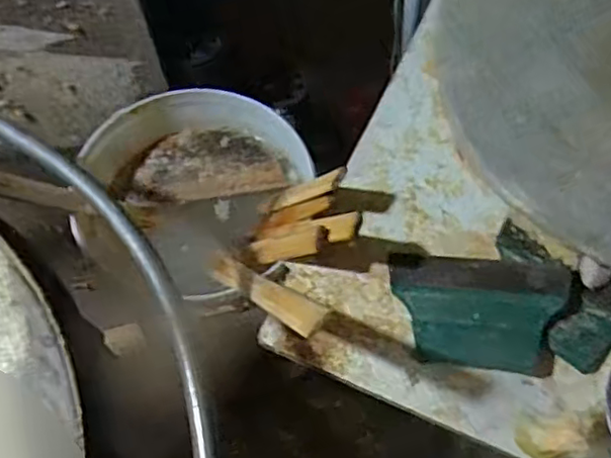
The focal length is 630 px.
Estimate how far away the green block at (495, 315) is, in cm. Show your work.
Endpoints: (390, 282), (578, 297)
Real size ≈ 20.4 cm
Size in pixels = √((578 - 390)² + (297 - 282)²) = 189 px
Distance = focal length × real size / size in pixels = 630 × 20.4 / 189 = 68.0 cm
